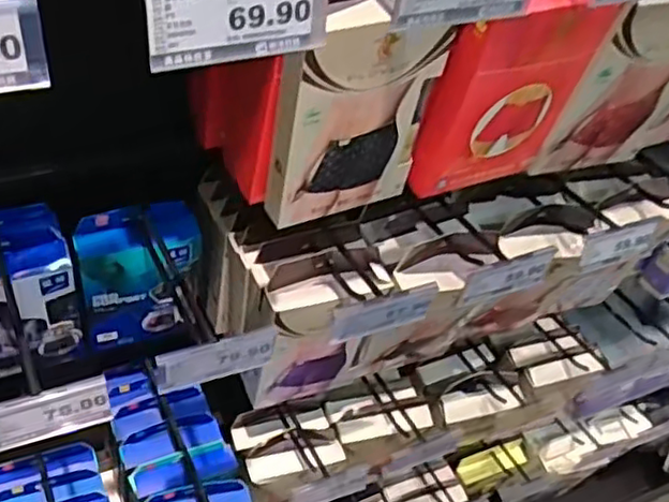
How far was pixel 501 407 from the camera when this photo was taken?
958mm

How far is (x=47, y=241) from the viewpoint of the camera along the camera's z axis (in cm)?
69.5

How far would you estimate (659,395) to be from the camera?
1.309m

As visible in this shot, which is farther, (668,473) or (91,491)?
(668,473)

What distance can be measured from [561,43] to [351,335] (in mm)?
286

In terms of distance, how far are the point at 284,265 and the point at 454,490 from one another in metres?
0.604

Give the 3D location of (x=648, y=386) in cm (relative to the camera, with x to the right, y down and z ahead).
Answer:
(51.5, 22.7, 122.2)

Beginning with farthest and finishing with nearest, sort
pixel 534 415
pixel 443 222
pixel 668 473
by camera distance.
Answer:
1. pixel 668 473
2. pixel 534 415
3. pixel 443 222

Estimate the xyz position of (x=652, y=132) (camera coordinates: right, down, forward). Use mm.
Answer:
(307, -113, 745)

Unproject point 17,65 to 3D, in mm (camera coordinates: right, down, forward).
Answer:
(-152, -88, 337)

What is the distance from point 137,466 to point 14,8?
25.33 inches

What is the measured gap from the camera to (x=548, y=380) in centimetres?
104.6

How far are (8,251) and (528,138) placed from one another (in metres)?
0.509

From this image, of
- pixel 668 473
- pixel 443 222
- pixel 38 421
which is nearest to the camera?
pixel 38 421

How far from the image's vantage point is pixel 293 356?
74.0cm

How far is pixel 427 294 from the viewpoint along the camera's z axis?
635mm

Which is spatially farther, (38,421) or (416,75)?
(416,75)

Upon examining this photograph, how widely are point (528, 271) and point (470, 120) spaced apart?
0.156 m

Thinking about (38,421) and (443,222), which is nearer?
(38,421)

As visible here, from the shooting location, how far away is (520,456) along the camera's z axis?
1.182 metres

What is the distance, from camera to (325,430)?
919 millimetres

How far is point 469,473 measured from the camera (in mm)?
1178

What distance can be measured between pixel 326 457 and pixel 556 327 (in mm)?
392
